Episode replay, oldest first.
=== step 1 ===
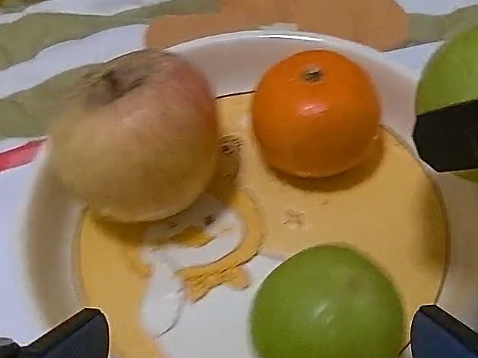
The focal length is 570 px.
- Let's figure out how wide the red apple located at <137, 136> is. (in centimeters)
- roughly 6.8 centimetres
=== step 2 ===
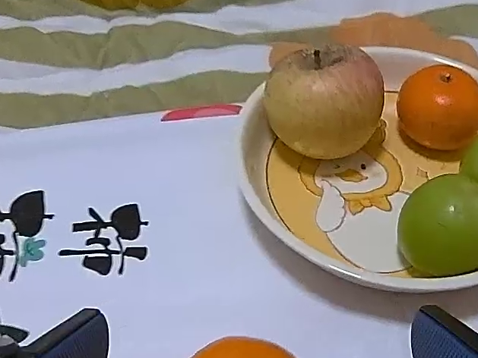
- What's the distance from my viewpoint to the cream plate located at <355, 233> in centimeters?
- roughly 31.5 centimetres
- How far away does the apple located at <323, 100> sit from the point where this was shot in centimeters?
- roughly 31.0 centimetres
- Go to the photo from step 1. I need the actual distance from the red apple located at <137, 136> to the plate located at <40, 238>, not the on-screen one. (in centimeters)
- roughly 6.4 centimetres
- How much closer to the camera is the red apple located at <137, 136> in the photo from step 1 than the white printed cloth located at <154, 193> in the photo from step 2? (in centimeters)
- 14.2 centimetres
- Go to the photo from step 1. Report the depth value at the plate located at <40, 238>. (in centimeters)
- roughly 22.4 centimetres
